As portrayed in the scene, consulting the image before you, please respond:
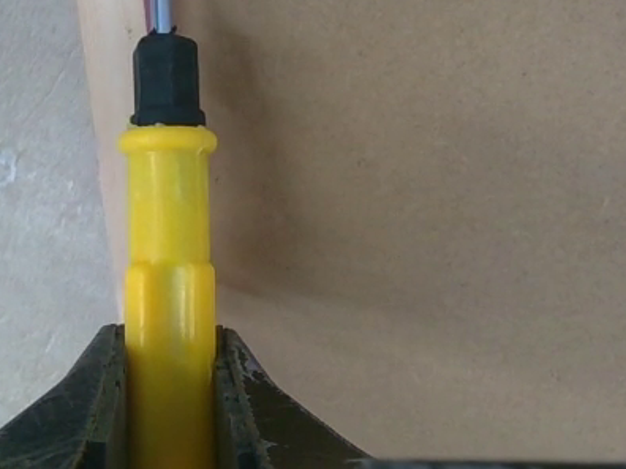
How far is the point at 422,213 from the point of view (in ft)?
0.54

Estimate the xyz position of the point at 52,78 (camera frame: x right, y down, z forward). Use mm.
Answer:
(-65, -39, 162)

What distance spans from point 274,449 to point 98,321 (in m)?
0.12

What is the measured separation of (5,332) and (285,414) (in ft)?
0.43

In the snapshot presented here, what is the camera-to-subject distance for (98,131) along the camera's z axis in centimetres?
16.7

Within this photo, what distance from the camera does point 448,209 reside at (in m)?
0.16

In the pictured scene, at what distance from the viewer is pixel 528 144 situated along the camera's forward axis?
6.20 inches

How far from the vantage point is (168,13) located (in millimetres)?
131

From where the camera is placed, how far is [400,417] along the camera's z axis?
18.7cm

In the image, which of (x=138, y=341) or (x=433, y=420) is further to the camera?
(x=433, y=420)

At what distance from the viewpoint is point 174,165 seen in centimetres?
12.4

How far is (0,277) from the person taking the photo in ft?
0.61

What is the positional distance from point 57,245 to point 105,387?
91 millimetres

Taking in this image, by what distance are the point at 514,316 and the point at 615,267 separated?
0.02 metres

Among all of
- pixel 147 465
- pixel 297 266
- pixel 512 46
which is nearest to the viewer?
pixel 147 465

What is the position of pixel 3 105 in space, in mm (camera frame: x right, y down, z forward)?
(-79, -34, 166)

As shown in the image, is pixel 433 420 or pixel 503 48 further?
pixel 433 420

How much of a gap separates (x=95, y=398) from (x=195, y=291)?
0.03m

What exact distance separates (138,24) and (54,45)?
22 millimetres

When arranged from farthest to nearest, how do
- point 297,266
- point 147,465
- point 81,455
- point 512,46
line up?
1. point 297,266
2. point 512,46
3. point 147,465
4. point 81,455

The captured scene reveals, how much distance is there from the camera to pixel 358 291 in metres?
0.17

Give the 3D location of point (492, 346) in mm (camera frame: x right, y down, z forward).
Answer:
(42, 27, 174)

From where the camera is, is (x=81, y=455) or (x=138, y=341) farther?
(x=138, y=341)
